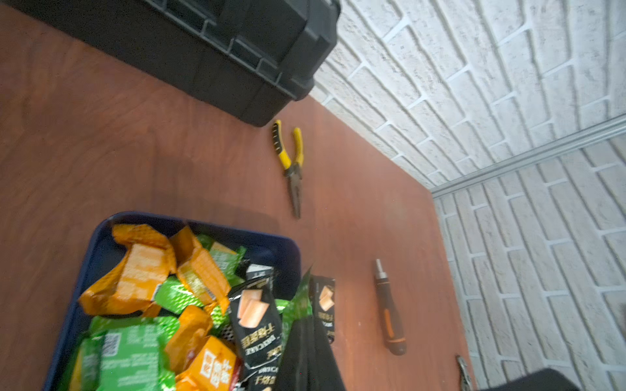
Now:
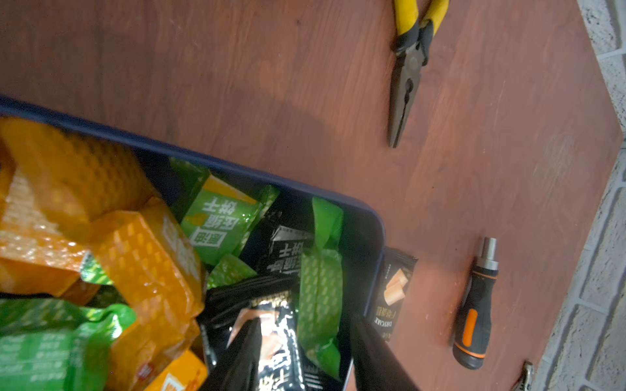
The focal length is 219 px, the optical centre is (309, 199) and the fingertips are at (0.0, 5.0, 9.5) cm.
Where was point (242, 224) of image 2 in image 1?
[230, 265]
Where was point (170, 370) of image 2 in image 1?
[206, 347]
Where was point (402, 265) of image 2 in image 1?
[326, 283]
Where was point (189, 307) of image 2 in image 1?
[224, 289]
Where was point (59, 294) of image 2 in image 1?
[145, 310]
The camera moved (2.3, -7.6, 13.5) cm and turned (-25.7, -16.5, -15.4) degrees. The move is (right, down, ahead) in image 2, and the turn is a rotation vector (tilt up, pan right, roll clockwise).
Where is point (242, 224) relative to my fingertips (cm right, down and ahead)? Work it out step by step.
In image 1: (230, 265)
Lens distortion: small, but non-square pixels can throw off triangulation
Estimated depth ≈ 12.3 cm
Right of the camera = (x - centre x) * depth / focal length = (242 - 309) * 12.3 / 219 = -3.8 cm
Down from the camera = (y - centre y) * depth / focal length = (224 - 199) * 12.3 / 219 = 1.4 cm
Offset = (right, down, depth) - fingertips = (-3.8, 1.4, 12.3) - (0.0, 5.0, 9.5) = (-3.8, -3.6, 2.8) cm
Is that point where the fingertips would close? no
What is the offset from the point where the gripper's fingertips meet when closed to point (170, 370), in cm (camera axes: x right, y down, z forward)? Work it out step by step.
In image 1: (206, 347)
Lens distortion: small
With the camera's turn undone = (206, 347) rotated by (25.7, 16.5, 15.4) degrees = (269, 208)
Parallax in y = 208 - 370 = -162 px
Pixels from centre = 208 - 199 = 9 px
Depth = (focal length * move down - pixels from centre * move ahead) / parallax = (219 * (-7.6) - 9 * 13.5) / (-162) = (-1664.4 - 121.5) / (-162) = -1785.9 / (-162) = 11.0 cm
Right of the camera ≈ -7.0 cm
Down from the camera ≈ 8.1 cm
Offset = (right, down, depth) - fingertips = (-7.0, 8.1, 11.0) - (0.0, 5.0, 9.5) = (-7.0, 3.1, 1.5) cm
Is that point where the fingertips would close? no
